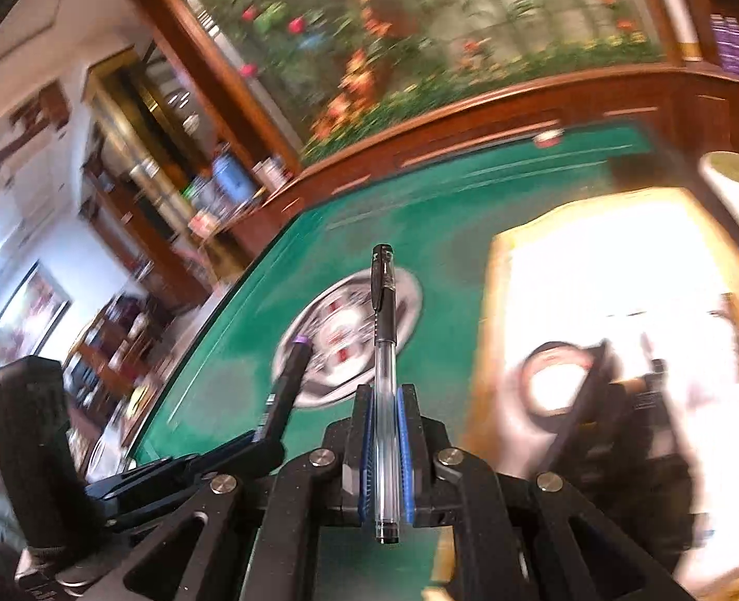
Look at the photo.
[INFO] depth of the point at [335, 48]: 41.0 inches
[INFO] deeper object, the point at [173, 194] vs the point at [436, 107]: The point at [173, 194]
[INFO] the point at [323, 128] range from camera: 53.6 inches
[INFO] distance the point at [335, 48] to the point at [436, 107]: 20.1 inches
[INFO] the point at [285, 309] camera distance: 18.4 inches
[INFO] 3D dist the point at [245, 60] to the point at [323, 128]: 23.1 inches
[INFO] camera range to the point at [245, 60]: 46.5 inches
